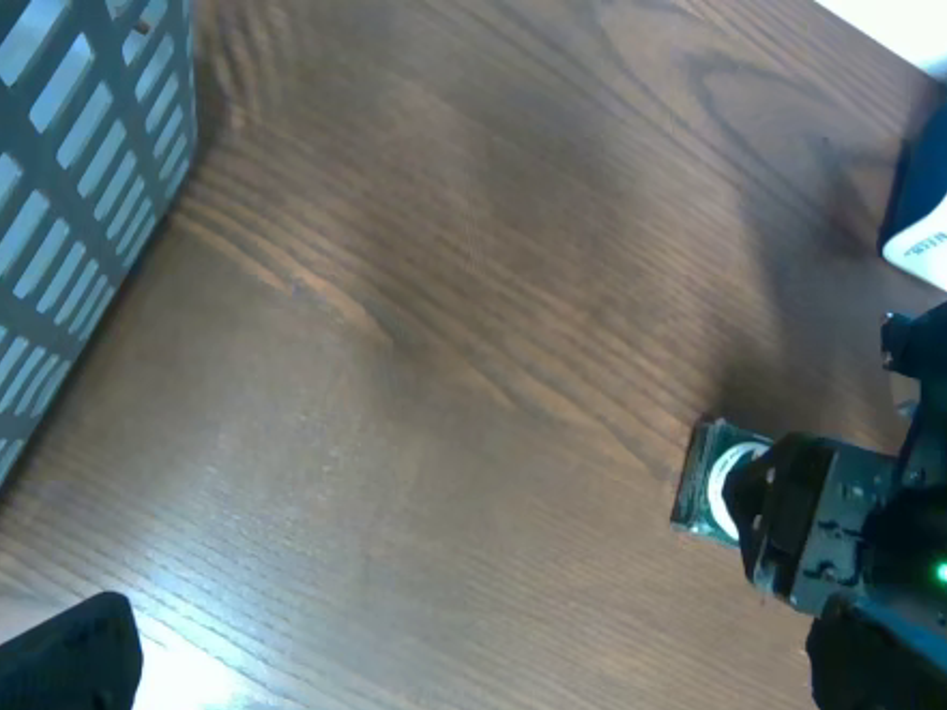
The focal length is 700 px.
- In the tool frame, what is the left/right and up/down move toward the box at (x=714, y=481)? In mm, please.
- Move 135 mm right and 143 mm down.
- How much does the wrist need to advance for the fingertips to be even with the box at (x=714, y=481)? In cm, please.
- Close to 25.1 cm.
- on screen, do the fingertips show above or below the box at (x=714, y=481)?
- In the camera image, the fingertips are below the box at (x=714, y=481).
